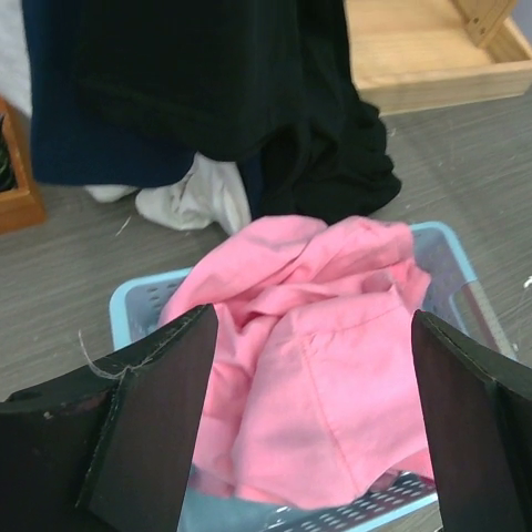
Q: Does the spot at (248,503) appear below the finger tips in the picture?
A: Yes.
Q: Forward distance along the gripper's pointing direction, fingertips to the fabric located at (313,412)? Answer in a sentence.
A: The fabric located at (313,412) lies ahead of the gripper tips, along the gripper axis, by 25 millimeters.
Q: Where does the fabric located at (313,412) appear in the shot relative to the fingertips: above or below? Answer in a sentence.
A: In the shot, the fabric located at (313,412) is below the fingertips.
